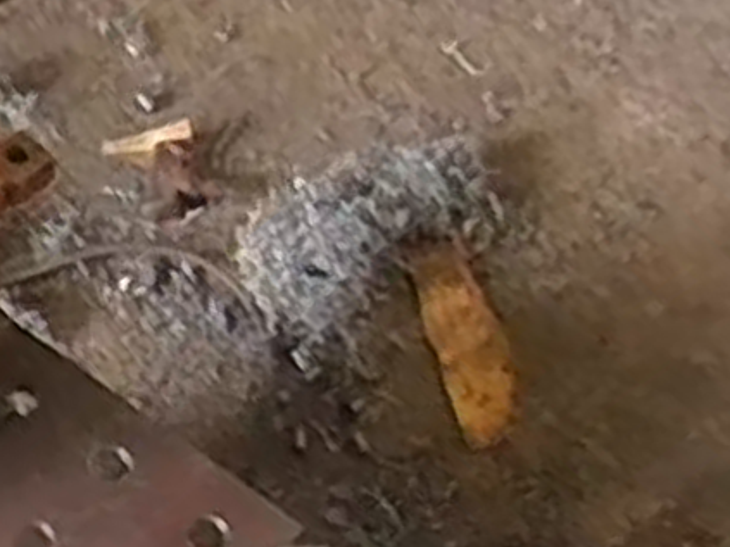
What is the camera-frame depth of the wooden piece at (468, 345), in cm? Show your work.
Edges: (430, 244), (500, 442)
True span across the line of sight ≈ 22.3 cm
Span in pixels = √((500 − 430)² + (442 − 244)²) = 210 px
Focal length ≈ 1310 px
Distance from the camera = focal length × true span / span in pixels = 1310 × 22.3 / 210 = 139.1 cm
